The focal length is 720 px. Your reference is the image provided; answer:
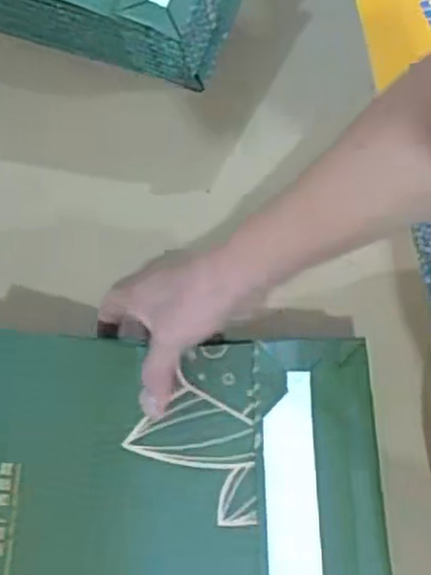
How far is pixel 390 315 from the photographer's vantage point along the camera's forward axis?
58.6cm

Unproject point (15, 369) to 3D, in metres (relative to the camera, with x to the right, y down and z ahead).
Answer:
(-0.131, 0.052, 0.486)

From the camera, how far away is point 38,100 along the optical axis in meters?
0.648

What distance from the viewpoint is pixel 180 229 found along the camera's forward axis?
0.598 metres

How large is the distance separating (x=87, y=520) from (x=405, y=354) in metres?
0.266

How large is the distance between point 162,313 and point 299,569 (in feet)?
0.575

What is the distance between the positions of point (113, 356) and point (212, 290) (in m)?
0.094

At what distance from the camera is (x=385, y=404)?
56.5 cm

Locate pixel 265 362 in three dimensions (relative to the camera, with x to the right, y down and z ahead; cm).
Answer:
(3.4, 4.8, 49.8)

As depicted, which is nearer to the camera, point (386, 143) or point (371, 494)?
point (386, 143)

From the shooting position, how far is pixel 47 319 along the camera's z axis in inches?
23.08

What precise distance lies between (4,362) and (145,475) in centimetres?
11.9

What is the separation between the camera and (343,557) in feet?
1.558

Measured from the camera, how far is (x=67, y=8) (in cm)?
57.8

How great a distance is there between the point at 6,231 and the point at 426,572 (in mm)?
415

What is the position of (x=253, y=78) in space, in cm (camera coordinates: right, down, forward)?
(3.5, -19.2, 64.7)

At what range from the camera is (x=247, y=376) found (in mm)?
500

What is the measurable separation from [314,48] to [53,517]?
18.09 inches

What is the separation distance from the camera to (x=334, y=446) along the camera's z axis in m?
0.494
